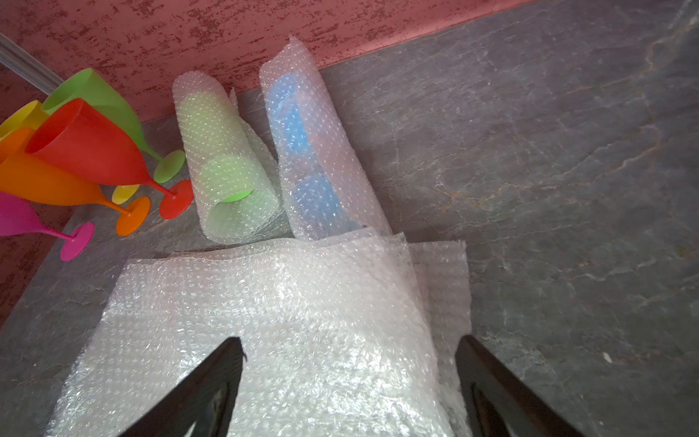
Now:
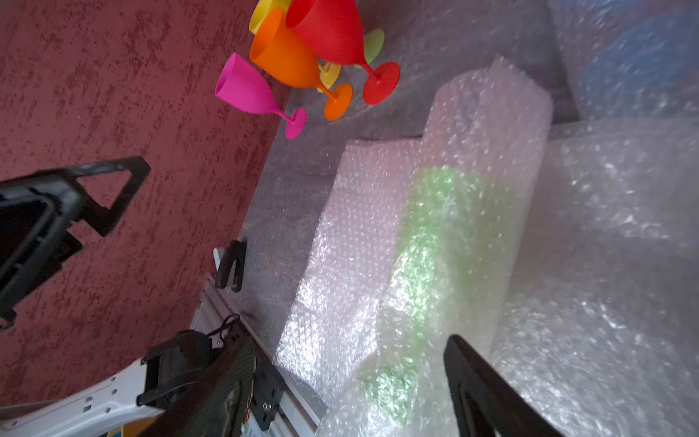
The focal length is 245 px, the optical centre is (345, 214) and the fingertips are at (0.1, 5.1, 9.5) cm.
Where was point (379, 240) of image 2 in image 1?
[150, 374]
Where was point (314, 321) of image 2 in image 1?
out of view
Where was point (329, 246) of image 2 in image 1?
[84, 403]
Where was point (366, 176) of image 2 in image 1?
[146, 297]
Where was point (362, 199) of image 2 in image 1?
[140, 325]
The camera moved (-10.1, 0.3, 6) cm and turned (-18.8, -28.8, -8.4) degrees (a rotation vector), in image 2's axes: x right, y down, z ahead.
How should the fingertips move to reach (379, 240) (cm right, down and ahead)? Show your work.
Same point in image 1: (150, 374)
Lens distortion: small
Without the rotation = (150, 374) rotated by (18.8, 28.8, 8.4) degrees = (304, 243)
Shift in x = 304 - 379 = -75 px
Pixels from centre = 304 - 345 = -41 px
Depth = (focal length · move right - pixels from centre · move ahead) / shift = (245 · (-10.1) - (-41) · 6) / (-75) = (-2474.5 - (-246)) / (-75) = -2228.5 / (-75) = 29.7 cm
Right of the camera = (x - centre x) · depth / focal length = (379 - 345) · 29.7 / 245 = 4.1 cm
Down from the camera = (y - centre y) · depth / focal length = (240 - 214) · 29.7 / 245 = 3.2 cm
From the fingertips = (right, down, depth) - fingertips = (4.1, 3.2, 29.7) - (0.1, 5.1, 9.5) = (4.0, -1.9, 20.2) cm
Would the fingertips close on that exact spot? no
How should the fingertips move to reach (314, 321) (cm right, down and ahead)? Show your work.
Same point in image 1: out of view, so can't triangulate
Estimated depth ≈ 32.0 cm
Right of the camera ≈ -4.1 cm
Down from the camera ≈ 13.0 cm
From the fingertips = (right, down, depth) - fingertips = (-4.1, 13.0, 32.0) - (0.1, 5.1, 9.5) = (-4.2, 7.9, 22.5) cm
Would the fingertips close on that exact spot? no
